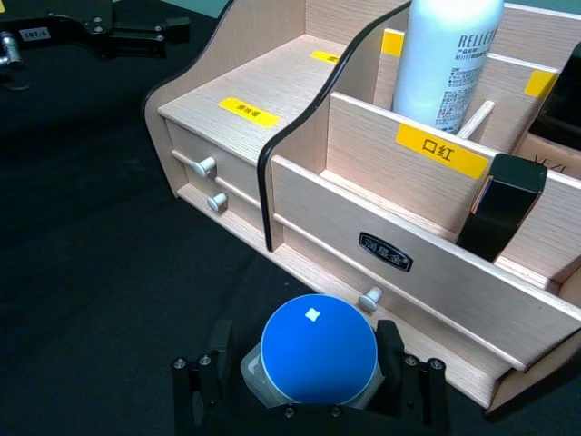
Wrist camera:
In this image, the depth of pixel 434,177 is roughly 20 centimetres.
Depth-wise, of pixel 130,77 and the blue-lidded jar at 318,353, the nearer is the blue-lidded jar at 318,353.
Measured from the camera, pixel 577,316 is 13 centimetres away.
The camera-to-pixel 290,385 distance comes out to 15 centimetres.
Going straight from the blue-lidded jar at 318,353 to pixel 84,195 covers 26 centimetres.
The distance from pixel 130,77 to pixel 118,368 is 39 centimetres.
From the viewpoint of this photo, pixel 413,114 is 21 centimetres away.
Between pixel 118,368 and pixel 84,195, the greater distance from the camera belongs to pixel 84,195.
